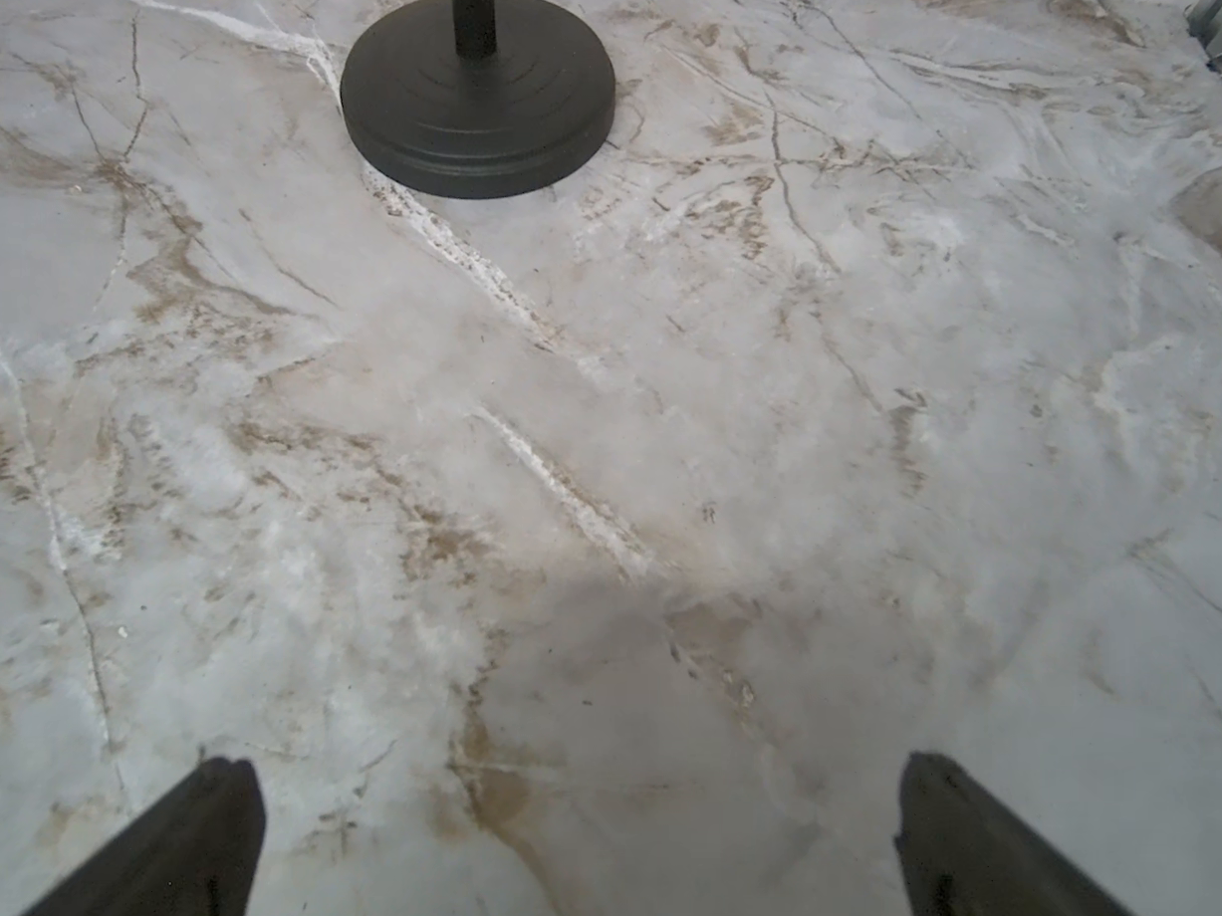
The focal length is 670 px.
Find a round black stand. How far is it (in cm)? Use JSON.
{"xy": [490, 126], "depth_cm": 25.0}
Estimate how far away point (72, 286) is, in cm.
22.9
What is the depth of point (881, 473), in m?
0.201
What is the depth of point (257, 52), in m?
0.300
